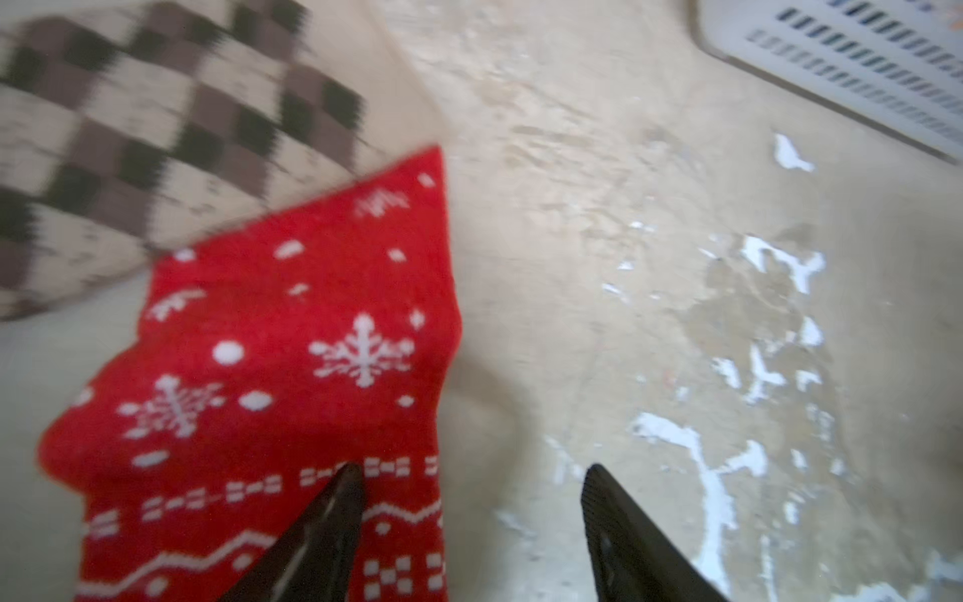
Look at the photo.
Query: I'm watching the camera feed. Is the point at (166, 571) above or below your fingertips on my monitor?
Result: Below.
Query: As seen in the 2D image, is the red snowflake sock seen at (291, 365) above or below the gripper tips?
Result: Above.
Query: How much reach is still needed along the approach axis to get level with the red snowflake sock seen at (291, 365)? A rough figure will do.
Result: 1 cm.
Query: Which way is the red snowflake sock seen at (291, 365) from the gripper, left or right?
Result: Left.
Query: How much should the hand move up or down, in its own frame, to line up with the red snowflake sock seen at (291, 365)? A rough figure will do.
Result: 3 cm up.
